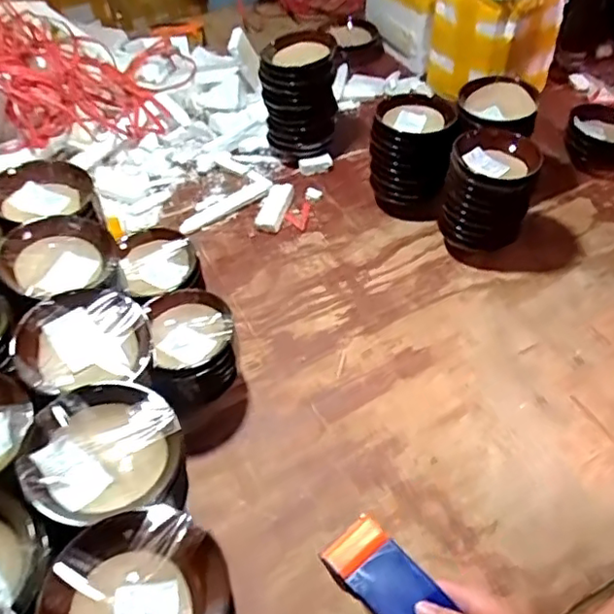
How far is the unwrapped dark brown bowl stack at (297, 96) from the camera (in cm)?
124.7
